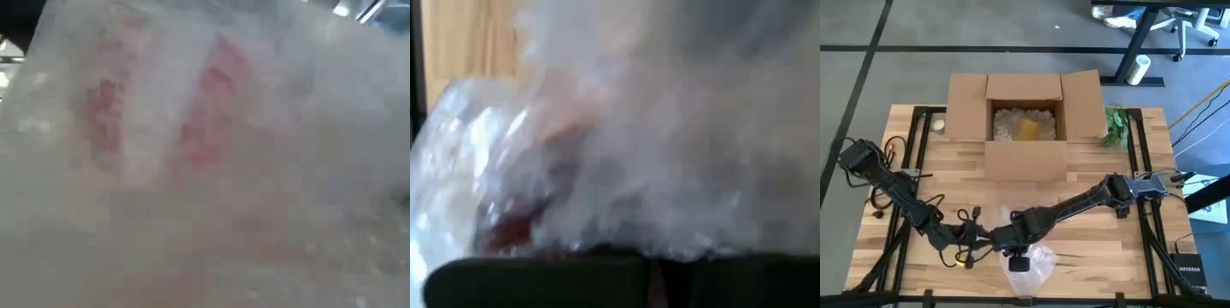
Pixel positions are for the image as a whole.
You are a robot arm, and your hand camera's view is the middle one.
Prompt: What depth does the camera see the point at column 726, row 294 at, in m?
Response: about 0.045 metres

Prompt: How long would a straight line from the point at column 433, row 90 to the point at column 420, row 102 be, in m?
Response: about 0.013 metres

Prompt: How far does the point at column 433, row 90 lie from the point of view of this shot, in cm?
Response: about 18.9 centimetres

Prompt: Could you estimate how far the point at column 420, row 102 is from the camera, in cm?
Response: about 19.2 centimetres

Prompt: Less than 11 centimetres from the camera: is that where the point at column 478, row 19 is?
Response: nope

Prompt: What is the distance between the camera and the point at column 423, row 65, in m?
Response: about 0.188 metres

